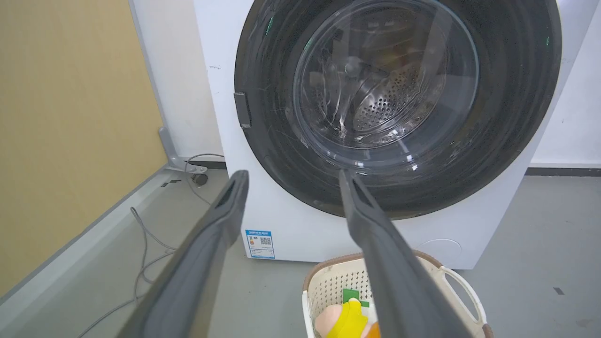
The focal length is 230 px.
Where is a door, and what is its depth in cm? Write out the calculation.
Pixel: (512, 117)
Edges: (237, 109), (546, 109)
Size in pixels = 546 - 237 = 309 px
Actual size ≈ 48.8 cm
Distance from the camera = focal length × actual size / size in pixels = 230 × 48.8 / 309 = 36.3 cm
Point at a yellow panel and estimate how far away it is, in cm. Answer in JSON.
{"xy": [61, 140], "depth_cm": 64.6}
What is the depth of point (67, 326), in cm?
53.8
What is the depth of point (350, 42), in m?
0.39
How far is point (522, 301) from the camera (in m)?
0.53
